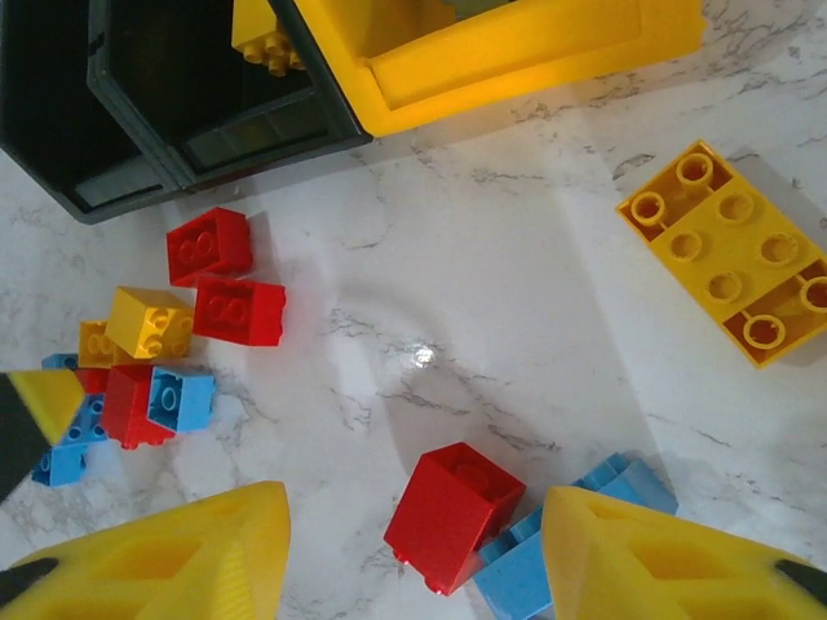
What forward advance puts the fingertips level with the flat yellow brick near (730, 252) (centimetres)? The axial distance from the jaws to the flat yellow brick near (730, 252) is 7.0 centimetres.
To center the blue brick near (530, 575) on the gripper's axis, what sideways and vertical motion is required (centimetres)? To center the blue brick near (530, 575) on the tool axis, the gripper moves 3.6 centimetres right and 6.9 centimetres down.
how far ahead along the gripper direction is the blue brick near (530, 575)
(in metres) Only counting the approach direction, the blue brick near (530, 575) is forward of the fingertip plane by 0.041 metres.
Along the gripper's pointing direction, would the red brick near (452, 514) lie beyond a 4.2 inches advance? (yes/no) no
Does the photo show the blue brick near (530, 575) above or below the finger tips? The blue brick near (530, 575) appears below the finger tips in the photo.
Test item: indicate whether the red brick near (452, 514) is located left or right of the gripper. For alignment with the red brick near (452, 514), the direction of travel is right.
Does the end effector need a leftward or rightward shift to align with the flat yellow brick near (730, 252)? Aligning the TCP with the flat yellow brick near (730, 252) requires a shift to the right.
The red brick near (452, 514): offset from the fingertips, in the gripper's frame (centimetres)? In the end effector's own frame, reaching the red brick near (452, 514) takes a move of 1.2 centimetres right, 6.4 centimetres down and 6.0 centimetres forward.
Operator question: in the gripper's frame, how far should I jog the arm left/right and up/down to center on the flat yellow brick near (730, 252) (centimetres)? The alignment correction needed for the flat yellow brick near (730, 252) in gripper coordinates is 9.0 centimetres right and 2.7 centimetres up.
